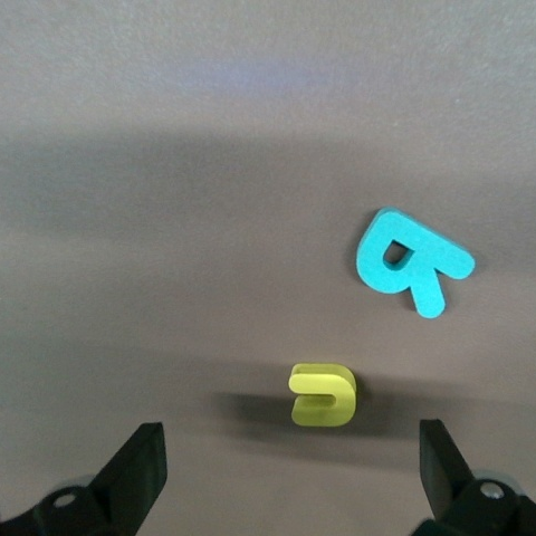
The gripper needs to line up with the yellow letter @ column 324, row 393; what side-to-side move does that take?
Around 1.2 cm to the right.
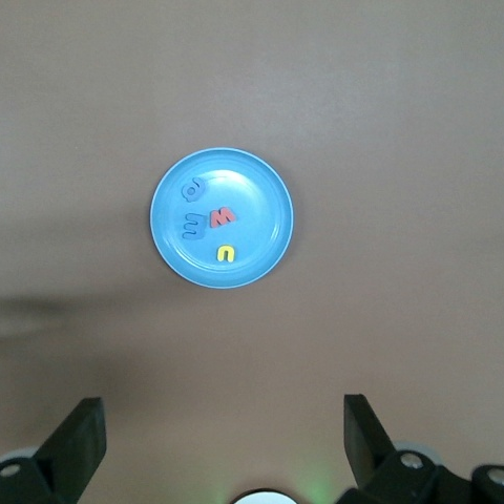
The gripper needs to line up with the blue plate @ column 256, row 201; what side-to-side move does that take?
Around 2.1 cm to the right.
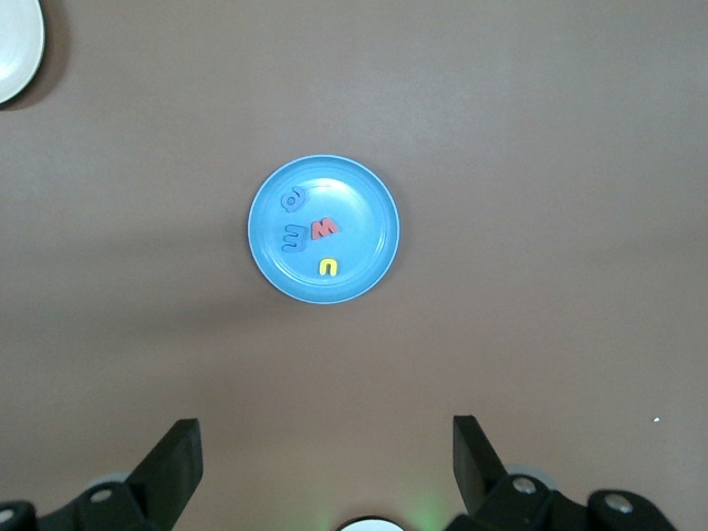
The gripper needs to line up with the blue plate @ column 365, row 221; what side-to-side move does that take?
Around 2.7 cm to the right.
